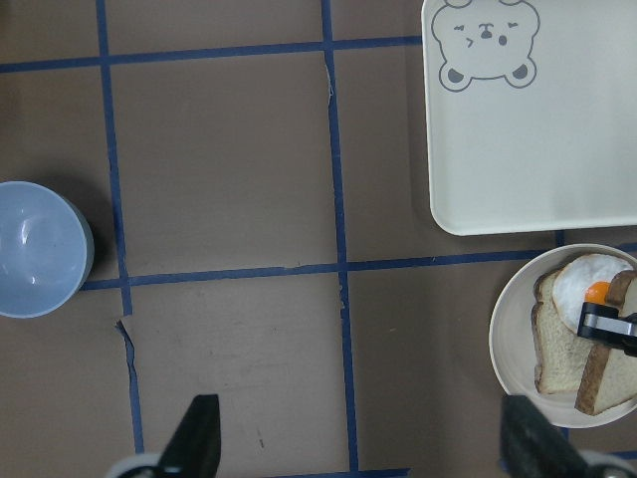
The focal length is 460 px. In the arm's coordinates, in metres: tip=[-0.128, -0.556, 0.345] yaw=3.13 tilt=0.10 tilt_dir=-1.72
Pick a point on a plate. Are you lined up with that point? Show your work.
Plate: pixel (509, 339)
Going straight down, the gripper lands at: (331, 287)
Offset right in the picture ≈ 0.194 m
Offset up in the picture ≈ -0.061 m
Picture right, in the arm's axes = (cos(yaw), sin(yaw)) = (cos(3.13), sin(3.13)) = (-1.000, 0.012)
Picture up, in the arm's axes = (-sin(yaw), cos(yaw)) = (-0.012, -1.000)
Move = offset right · picture right + offset up · picture up = 0.194 · (-1.000, 0.012) + (-0.061) · (-0.012, -1.000) = (-0.193, 0.063) m
Target = tip + move = (-0.128, -0.556) + (-0.193, 0.063) = (-0.321, -0.493) m
Length of the move = √((-0.193)² + 0.063²) = 0.203 m
Lined up (within 0.02 m)? 0.203 ≥ 0.02, so no
